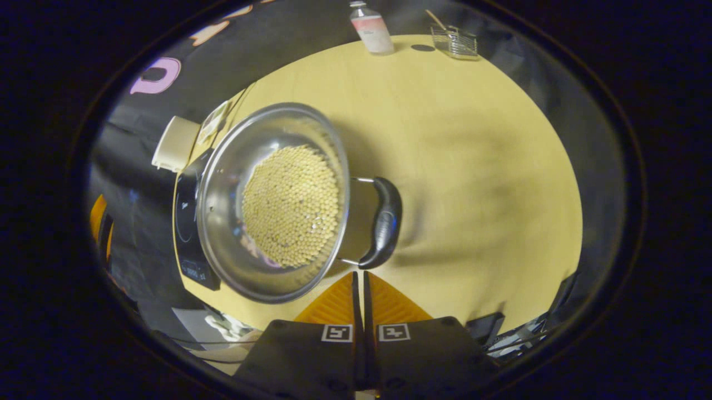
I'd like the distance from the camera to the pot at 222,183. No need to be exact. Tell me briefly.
Seen from the camera, the pot at 222,183 lies at a depth of 0.25 m.

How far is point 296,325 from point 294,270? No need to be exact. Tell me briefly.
A string stretched from point 296,325 to point 294,270 would measure 0.17 m.

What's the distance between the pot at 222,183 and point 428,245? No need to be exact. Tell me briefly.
The distance separating the pot at 222,183 and point 428,245 is roughly 0.34 m.

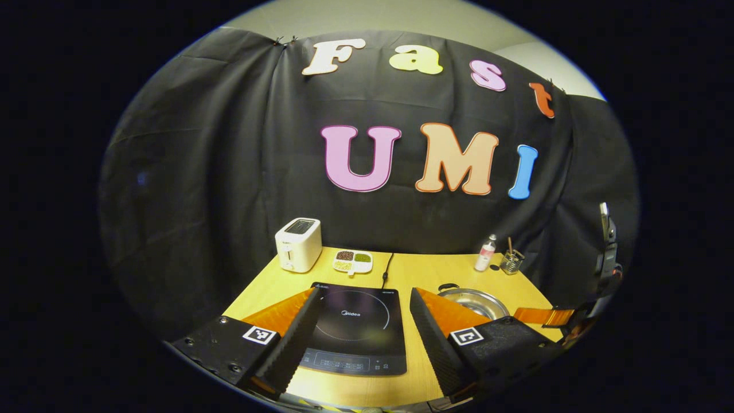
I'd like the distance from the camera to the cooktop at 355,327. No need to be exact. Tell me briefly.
Seen from the camera, the cooktop at 355,327 lies at a depth of 0.35 m.

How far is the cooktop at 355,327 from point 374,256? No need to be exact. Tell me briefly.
A string stretched from the cooktop at 355,327 to point 374,256 would measure 0.43 m.

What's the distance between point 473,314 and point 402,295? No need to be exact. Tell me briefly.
The distance separating point 473,314 and point 402,295 is roughly 0.50 m.

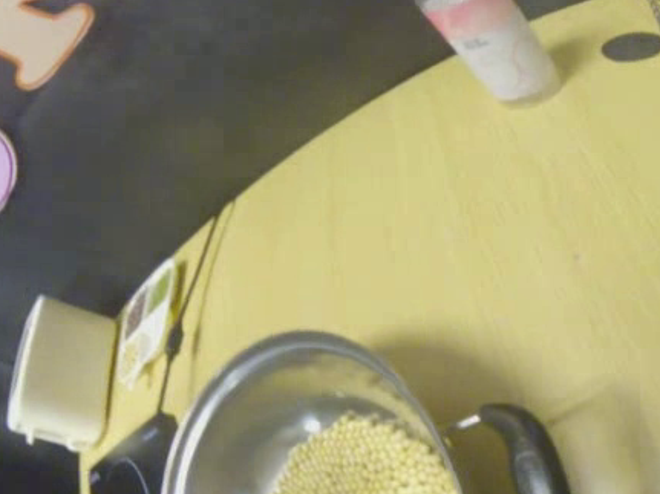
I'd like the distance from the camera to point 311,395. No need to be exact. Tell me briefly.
Seen from the camera, point 311,395 lies at a depth of 0.32 m.

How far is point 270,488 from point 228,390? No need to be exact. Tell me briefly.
A string stretched from point 270,488 to point 228,390 would measure 0.10 m.

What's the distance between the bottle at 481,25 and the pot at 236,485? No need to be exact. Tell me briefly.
The distance separating the bottle at 481,25 and the pot at 236,485 is roughly 0.42 m.

